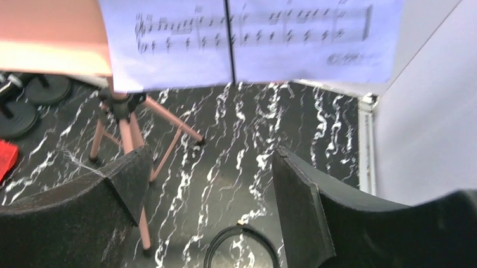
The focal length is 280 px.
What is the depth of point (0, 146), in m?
0.63
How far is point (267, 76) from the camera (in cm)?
21.7
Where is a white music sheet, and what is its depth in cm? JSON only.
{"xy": [316, 11], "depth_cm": 19.1}
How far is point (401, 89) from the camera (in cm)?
70.0
